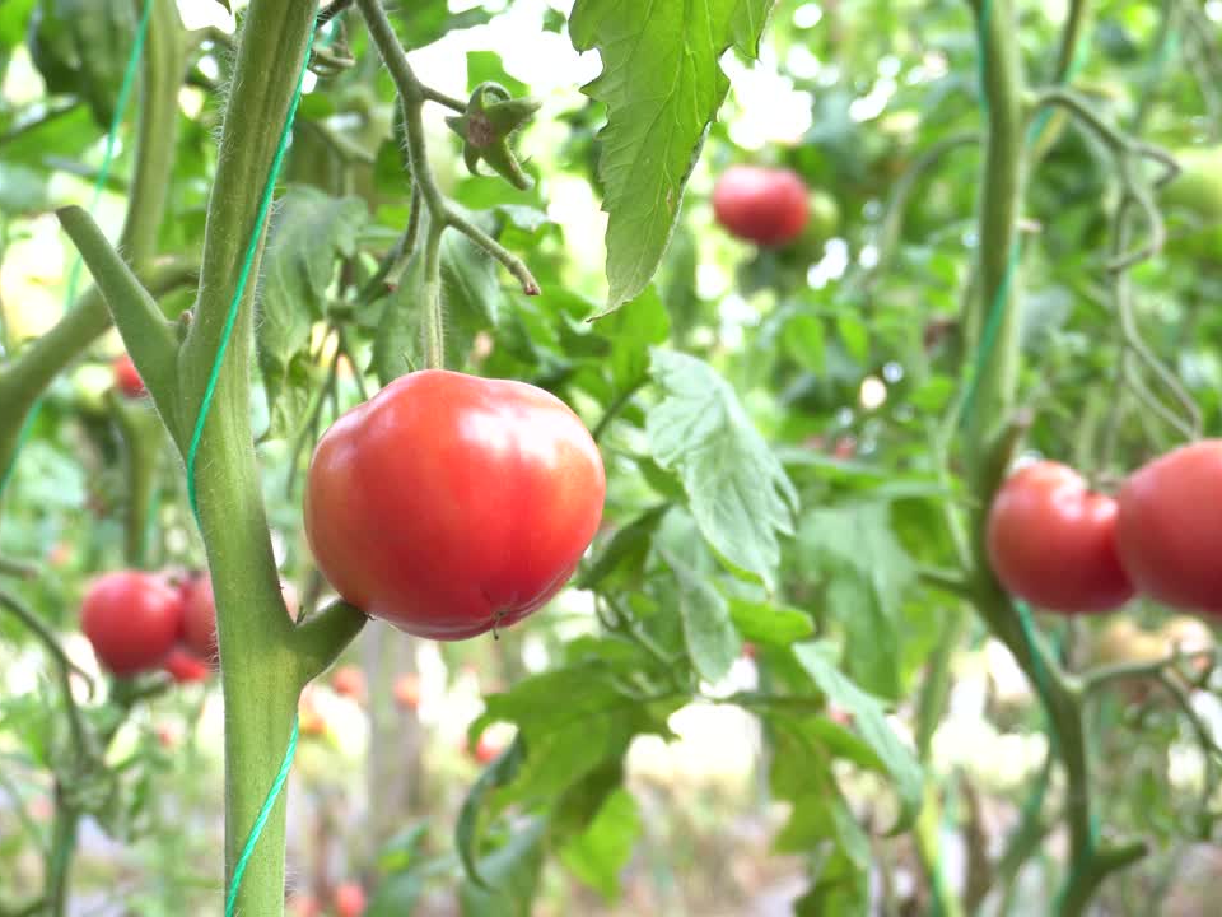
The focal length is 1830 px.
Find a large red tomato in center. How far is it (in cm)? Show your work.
Pixel: (452, 503)
Edges: (308, 533), (602, 470)
Size in pixels = sqrt((602 - 308)^2 + (533 - 470)^2) = 301 px
Actual size: about 8.3 cm
Distance from the camera = focal length * actual size / size in pixels = 1830 * 8.3 / 301 = 50.5 cm
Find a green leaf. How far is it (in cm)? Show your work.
Pixel: (721, 464)
Edges: (662, 349), (773, 586)
Size in pixels = sqrt((773 - 662)^2 + (586 - 349)^2) = 262 px
Actual size: about 9.4 cm
Distance from the camera = focal length * actual size / size in pixels = 1830 * 9.4 / 262 = 65.7 cm
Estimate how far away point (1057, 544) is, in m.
0.874
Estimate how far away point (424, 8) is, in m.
0.809
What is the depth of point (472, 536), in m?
0.504
